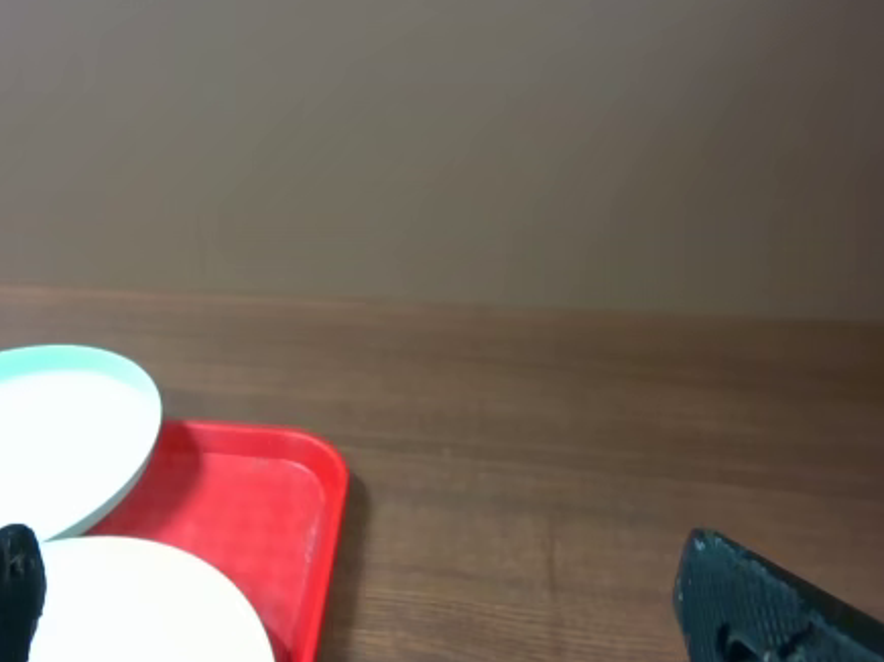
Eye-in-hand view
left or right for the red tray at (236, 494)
The red tray? left.

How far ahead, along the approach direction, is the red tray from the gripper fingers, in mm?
About 230 millimetres.

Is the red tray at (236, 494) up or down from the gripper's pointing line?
Go down.

